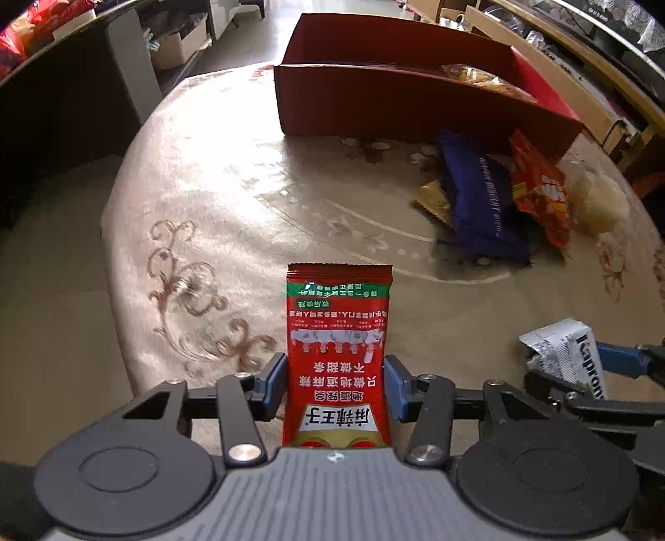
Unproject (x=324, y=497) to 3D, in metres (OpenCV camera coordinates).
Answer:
(-0.002, 0.039, 0.048)

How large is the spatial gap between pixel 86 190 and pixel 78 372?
1.137ft

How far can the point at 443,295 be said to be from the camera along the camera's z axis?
181mm

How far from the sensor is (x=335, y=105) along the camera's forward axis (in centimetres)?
20.4

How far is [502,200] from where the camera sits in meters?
0.193

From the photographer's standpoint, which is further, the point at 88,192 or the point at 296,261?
the point at 88,192

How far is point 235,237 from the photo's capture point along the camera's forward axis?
0.624ft

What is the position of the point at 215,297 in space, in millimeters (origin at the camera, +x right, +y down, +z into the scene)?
(-71, 5, 173)

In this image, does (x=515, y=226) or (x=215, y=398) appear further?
(x=515, y=226)

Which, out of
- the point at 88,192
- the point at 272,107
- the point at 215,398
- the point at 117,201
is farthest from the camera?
the point at 88,192

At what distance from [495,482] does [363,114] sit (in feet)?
0.785

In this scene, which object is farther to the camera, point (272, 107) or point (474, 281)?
point (272, 107)

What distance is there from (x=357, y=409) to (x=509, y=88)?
30.6cm

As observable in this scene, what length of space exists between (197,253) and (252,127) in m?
0.129

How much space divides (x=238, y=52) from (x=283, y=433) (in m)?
1.256

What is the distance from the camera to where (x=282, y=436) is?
0.139 m

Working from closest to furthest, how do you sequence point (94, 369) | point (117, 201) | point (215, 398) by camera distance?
point (215, 398) < point (117, 201) < point (94, 369)

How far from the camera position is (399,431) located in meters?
0.144

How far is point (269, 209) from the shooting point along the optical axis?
0.657 feet

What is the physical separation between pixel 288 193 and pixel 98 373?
0.450 m

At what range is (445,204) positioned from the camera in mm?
199

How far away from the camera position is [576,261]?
19.9cm

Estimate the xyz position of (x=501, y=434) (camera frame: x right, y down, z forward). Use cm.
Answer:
(4.0, 3.5, 6.2)
